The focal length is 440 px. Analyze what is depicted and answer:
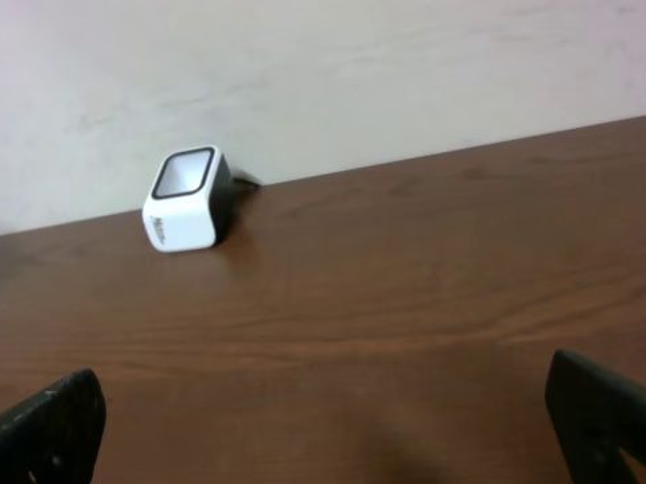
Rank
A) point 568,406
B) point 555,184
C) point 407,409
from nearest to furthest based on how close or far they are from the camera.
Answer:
1. point 568,406
2. point 407,409
3. point 555,184

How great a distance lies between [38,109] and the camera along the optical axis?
604 mm

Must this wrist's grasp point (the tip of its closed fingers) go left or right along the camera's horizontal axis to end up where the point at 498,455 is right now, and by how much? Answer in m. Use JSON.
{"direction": "right", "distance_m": 0.097}

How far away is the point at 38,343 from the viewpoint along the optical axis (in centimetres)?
42.4

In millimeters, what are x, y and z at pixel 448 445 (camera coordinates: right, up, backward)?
(71, -115, -246)

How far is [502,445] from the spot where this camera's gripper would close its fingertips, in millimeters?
192

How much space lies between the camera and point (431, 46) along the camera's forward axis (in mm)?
514

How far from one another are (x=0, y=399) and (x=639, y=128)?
71.2 centimetres

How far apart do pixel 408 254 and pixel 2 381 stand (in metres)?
0.387

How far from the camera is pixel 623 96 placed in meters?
0.524

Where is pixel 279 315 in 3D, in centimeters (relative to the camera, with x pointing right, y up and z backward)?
(-3.8, -6.3, -37.7)

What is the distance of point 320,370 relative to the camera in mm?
314

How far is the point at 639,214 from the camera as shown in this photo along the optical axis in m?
0.377

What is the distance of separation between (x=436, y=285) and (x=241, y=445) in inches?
7.56

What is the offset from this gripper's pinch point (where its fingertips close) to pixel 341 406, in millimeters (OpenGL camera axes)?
(14, -73, -189)

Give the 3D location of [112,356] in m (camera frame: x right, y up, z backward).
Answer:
(-0.186, -0.101, -0.379)

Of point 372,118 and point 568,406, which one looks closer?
point 568,406

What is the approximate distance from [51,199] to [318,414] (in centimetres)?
61.4

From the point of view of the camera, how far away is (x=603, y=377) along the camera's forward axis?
0.080 meters

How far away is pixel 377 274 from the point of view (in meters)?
0.391

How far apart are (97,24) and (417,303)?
1.696 feet

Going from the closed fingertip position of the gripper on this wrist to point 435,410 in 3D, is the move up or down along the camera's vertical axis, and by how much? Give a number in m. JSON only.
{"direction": "down", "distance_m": 0.068}

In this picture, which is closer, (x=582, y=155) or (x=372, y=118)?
(x=582, y=155)

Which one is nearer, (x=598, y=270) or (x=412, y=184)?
(x=598, y=270)

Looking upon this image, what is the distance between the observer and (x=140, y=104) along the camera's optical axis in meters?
0.586

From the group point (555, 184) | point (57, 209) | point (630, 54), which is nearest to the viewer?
point (555, 184)

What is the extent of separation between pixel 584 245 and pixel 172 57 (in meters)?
0.508
